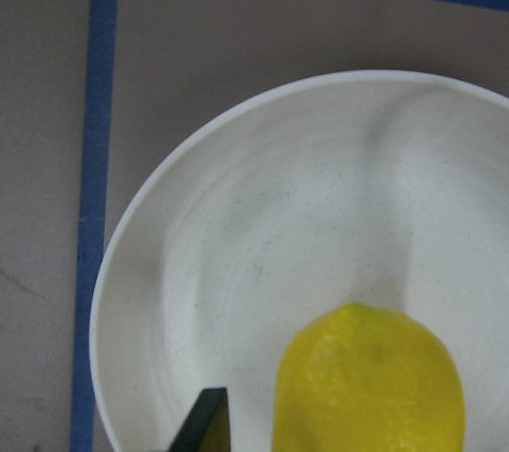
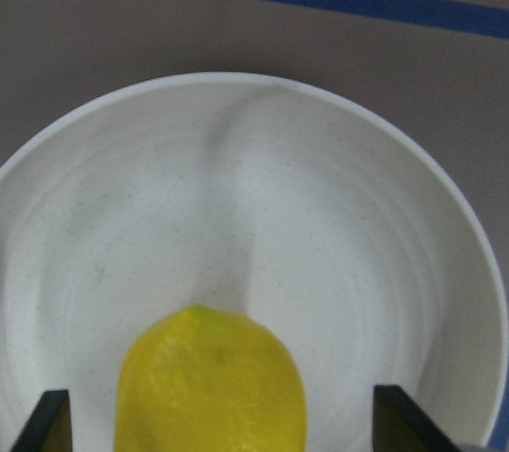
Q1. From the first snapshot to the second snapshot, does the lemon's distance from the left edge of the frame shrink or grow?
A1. Shrink

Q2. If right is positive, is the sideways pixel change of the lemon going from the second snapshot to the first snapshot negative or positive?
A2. Positive

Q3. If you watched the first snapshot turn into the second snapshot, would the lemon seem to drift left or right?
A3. Left

